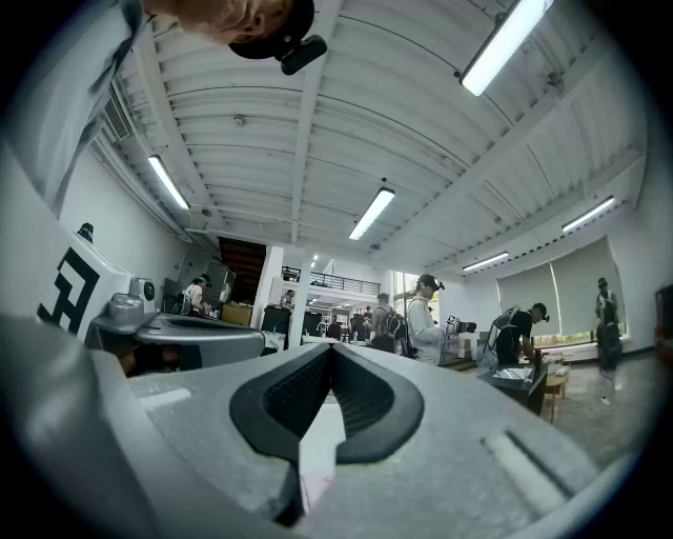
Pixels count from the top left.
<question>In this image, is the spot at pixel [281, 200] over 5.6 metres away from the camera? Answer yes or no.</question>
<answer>No.</answer>
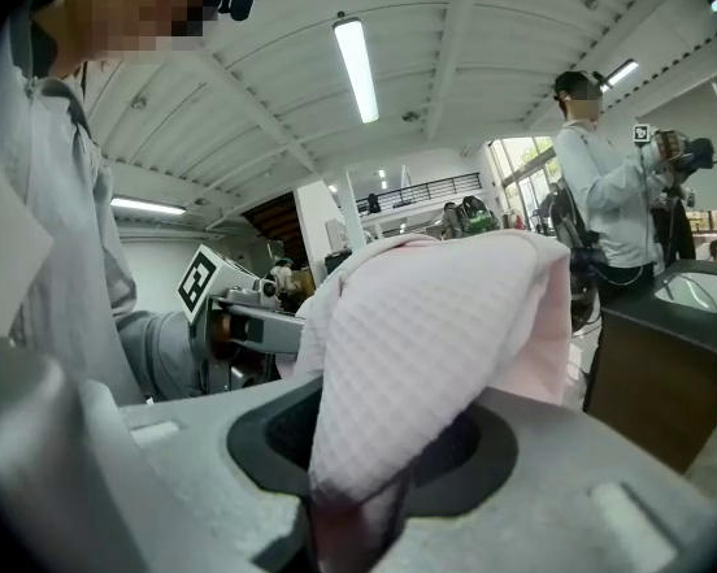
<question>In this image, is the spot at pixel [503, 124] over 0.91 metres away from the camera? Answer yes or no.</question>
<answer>Yes.</answer>
